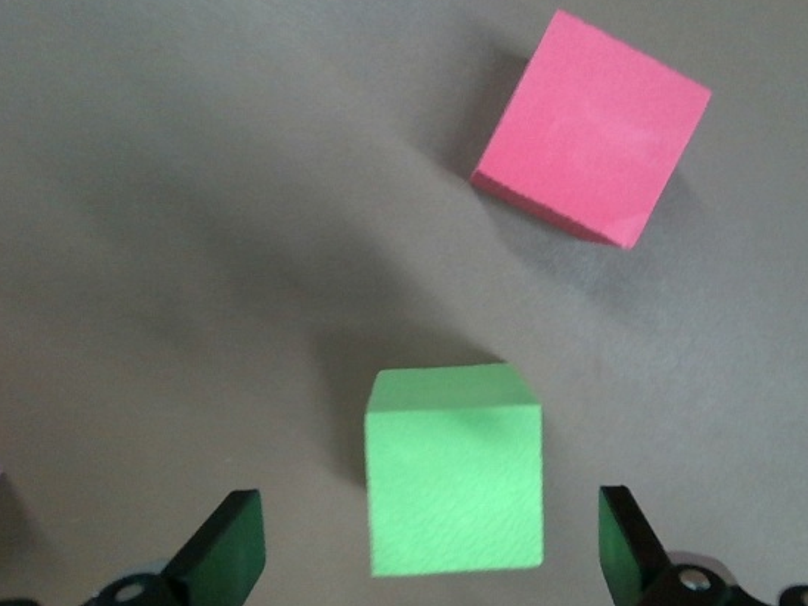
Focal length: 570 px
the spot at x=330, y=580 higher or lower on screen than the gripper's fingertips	Lower
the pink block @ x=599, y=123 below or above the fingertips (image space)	Above
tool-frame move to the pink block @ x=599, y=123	Right by 0.05 meters, then up by 0.11 meters, then forward by 0.04 meters
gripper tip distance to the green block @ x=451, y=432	0.04 meters
